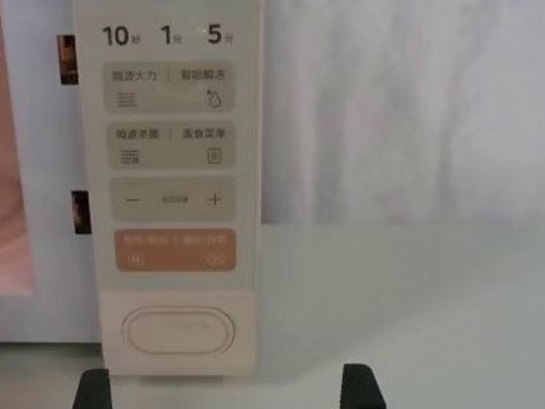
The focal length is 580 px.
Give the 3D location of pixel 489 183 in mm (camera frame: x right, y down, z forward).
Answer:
(220, -21, 625)

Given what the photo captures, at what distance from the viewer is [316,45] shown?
561mm

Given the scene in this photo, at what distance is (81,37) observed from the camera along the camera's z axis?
0.238 metres

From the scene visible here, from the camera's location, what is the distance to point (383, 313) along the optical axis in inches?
15.70

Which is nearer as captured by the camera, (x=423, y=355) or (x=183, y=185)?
(x=183, y=185)

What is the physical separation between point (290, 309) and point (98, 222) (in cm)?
17.1

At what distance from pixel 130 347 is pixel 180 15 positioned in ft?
0.548

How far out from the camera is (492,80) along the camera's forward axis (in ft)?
1.922

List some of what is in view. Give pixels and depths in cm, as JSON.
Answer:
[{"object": "button", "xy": [177, 331], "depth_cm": 29.4}, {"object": "key", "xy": [173, 251], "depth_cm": 27.7}]

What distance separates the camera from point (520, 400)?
328 millimetres

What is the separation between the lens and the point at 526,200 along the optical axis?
634 mm

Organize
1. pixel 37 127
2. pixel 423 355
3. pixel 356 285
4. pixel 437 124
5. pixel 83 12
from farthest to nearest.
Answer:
pixel 437 124 > pixel 356 285 > pixel 423 355 > pixel 37 127 > pixel 83 12

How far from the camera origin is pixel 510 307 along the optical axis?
1.367ft

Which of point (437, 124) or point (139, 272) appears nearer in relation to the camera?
point (139, 272)

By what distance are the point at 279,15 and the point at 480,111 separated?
0.220 metres

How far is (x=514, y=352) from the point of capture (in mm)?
368

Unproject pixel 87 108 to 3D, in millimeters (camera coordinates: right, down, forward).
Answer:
(-82, -42, 249)

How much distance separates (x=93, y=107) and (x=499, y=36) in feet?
1.472
